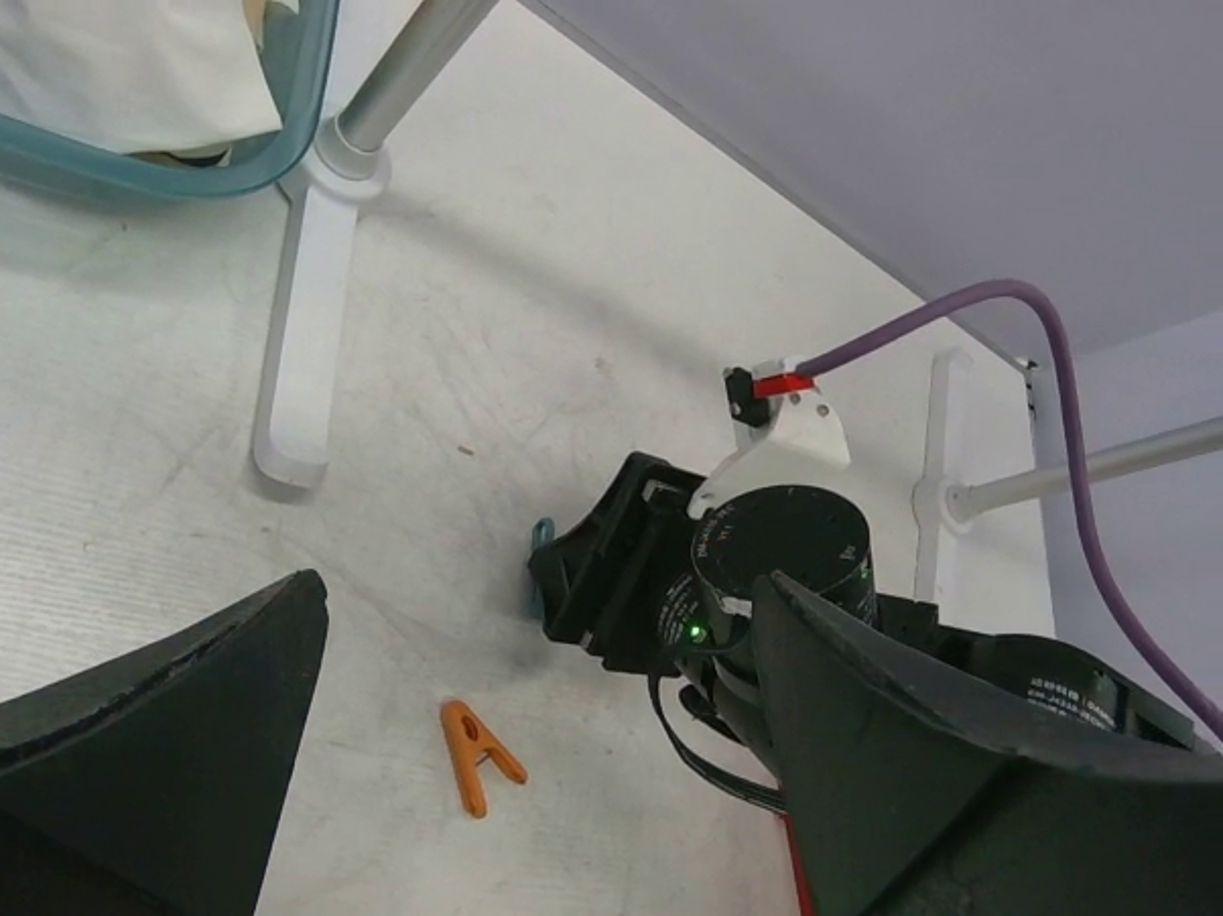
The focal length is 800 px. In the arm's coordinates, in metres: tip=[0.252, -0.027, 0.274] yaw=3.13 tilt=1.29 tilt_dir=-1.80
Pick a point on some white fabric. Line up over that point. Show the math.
White fabric: pixel (122, 76)
Spot straight below the gripper: (211, 689)
Gap right in the image ≈ -0.088 m
Gap up in the image ≈ 0.219 m
Image right, in the arm's axes = (cos(yaw), sin(yaw)) = (cos(3.13), sin(3.13)) = (-1.000, 0.012)
Image up, in the arm's axes = (-sin(yaw), cos(yaw)) = (-0.012, -1.000)
Move = gap right × image right + gap up × image up = -0.088 × (-1.000, 0.012) + 0.219 × (-0.012, -1.000) = (0.085, -0.220) m
New position = tip + move = (0.252, -0.027) + (0.085, -0.220) = (0.337, -0.247) m
Length of the move = √(0.085² + (-0.220)²) = 0.236 m
Lined up before moving (within 0.02 m)? 0.236 ≥ 0.02, so no
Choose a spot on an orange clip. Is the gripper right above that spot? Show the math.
Orange clip: pixel (472, 742)
Spot straight below the gripper: (211, 689)
Gap right in the image ≈ 0.124 m
Gap up in the image ≈ -0.018 m
Image right, in the arm's axes = (cos(yaw), sin(yaw)) = (cos(3.13), sin(3.13)) = (-1.000, 0.012)
Image up, in the arm's axes = (-sin(yaw), cos(yaw)) = (-0.012, -1.000)
Move = gap right × image right + gap up × image up = 0.124 × (-1.000, 0.012) + (-0.018) × (-0.012, -1.000) = (-0.124, 0.019) m
New position = tip + move = (0.252, -0.027) + (-0.124, 0.019) = (0.128, -0.008) m
Length of the move = √((-0.124)² + 0.019²) = 0.125 m
Lined up (within 0.02 m)? 0.125 ≥ 0.02, so no
